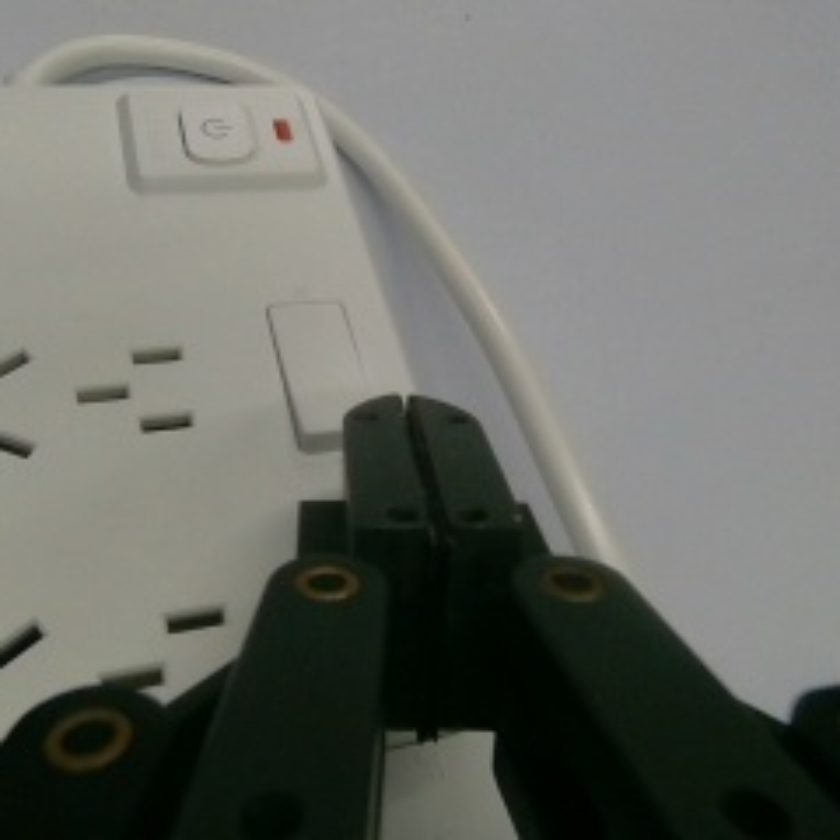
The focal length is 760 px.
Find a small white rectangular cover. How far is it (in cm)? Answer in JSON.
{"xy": [316, 372], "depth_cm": 12.5}
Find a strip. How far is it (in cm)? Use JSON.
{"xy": [19, 474], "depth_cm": 10.9}
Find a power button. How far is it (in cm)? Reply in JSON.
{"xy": [215, 138], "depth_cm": 14.9}
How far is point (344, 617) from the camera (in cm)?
6.7
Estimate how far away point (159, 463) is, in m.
0.113
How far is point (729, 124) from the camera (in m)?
0.232
